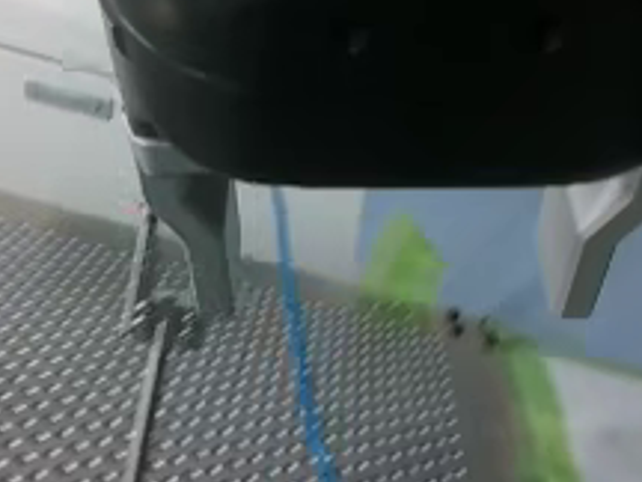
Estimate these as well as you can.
Need depth of the point at (628, 403) from the camera. [cm] Roughly is fine. Answer in JSON.
Answer:
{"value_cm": 71}
Need depth of the point at (438, 212) from the camera. [cm] Roughly is fine. Answer in JSON.
Answer:
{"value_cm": 106}
Need depth of the point at (93, 269) from the camera. [cm] Roughly is fine. Answer in JSON.
Answer:
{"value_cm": 67}
Need depth of the clipped post at (144, 418) from the camera. [cm] Roughly is fine. Answer in JSON.
Answer:
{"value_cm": 38}
Need depth of the point at (96, 159) from the camera. [cm] Roughly is fine. Answer in JSON.
Answer:
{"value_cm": 122}
